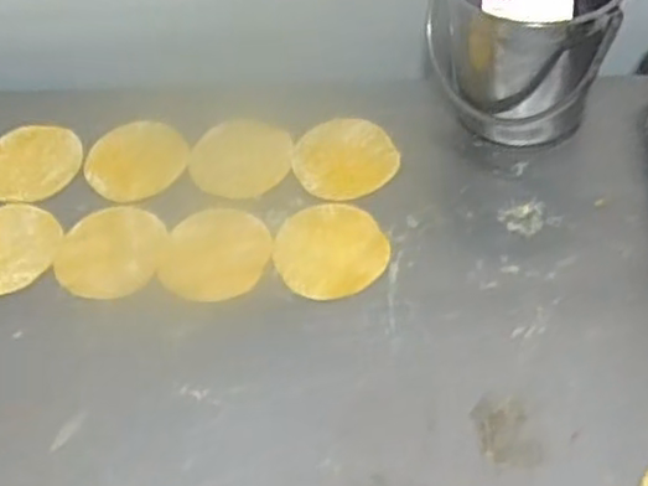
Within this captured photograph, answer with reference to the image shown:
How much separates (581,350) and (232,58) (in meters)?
0.434

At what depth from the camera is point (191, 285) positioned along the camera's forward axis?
0.609m

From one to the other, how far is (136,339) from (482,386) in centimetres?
23.5

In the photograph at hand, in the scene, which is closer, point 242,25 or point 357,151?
point 357,151

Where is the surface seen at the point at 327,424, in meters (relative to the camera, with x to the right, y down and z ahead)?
(0.002, 0.115, 0.536)

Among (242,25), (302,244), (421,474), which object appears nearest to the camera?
(421,474)

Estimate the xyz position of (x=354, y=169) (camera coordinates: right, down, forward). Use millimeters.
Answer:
(24, -58, 666)

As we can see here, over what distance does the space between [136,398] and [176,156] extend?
21.1 cm

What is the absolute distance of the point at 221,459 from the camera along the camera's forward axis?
52.9 cm

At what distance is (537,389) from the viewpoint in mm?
541

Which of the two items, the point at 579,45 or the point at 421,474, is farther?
the point at 579,45

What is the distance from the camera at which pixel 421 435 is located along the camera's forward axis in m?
0.528

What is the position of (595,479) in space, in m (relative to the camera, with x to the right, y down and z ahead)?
(0.162, 0.141, 0.503)

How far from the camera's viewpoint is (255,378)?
561 mm

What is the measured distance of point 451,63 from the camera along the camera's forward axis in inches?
25.57

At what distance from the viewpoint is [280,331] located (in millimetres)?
580

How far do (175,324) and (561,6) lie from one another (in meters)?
0.368

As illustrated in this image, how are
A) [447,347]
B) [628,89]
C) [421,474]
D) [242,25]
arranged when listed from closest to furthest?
[421,474]
[447,347]
[628,89]
[242,25]

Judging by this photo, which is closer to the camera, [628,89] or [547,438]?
[547,438]

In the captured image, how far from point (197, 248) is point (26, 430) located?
17.2 cm

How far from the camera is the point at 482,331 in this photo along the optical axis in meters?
0.569

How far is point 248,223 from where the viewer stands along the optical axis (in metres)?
0.639

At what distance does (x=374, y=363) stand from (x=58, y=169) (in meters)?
0.309
